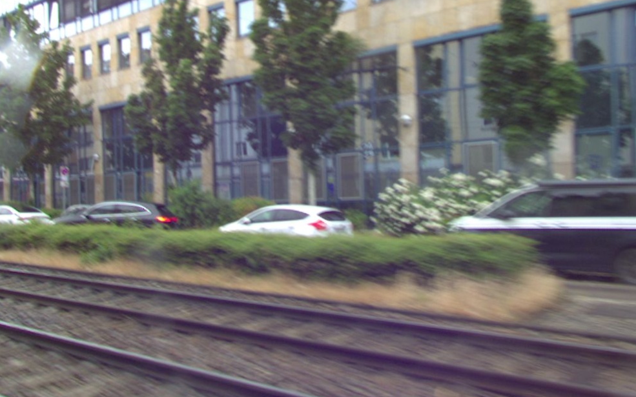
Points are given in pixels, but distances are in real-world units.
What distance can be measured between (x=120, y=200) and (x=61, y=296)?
70.0 ft

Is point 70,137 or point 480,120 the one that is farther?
point 70,137

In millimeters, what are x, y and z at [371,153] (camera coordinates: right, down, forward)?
(1865, -1541, 23322)

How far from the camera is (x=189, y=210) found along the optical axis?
2287 centimetres

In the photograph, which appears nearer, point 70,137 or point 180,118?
point 180,118

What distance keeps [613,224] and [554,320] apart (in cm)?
521

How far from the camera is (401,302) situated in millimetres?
8976

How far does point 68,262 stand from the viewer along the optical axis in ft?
46.2

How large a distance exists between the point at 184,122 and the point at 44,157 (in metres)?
16.6

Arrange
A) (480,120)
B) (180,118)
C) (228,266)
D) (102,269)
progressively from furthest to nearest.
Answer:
1. (180,118)
2. (480,120)
3. (102,269)
4. (228,266)

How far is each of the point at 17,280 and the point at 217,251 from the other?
4.76 meters

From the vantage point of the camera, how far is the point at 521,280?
8814mm

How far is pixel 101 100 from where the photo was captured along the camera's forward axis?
32.5 m

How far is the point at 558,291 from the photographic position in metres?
8.63

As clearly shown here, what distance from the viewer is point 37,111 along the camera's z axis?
29135 mm

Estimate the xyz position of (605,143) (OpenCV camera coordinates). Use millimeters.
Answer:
(8041, -1500, 18985)

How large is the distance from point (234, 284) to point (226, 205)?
11.5 m

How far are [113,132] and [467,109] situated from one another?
61.2ft

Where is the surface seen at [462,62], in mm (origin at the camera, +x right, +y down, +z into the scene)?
(4621, -4283, 21375)

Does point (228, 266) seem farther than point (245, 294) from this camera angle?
Yes

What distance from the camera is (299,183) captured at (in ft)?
82.2

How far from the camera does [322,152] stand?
2045 centimetres

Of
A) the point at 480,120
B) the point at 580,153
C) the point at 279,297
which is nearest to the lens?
the point at 279,297
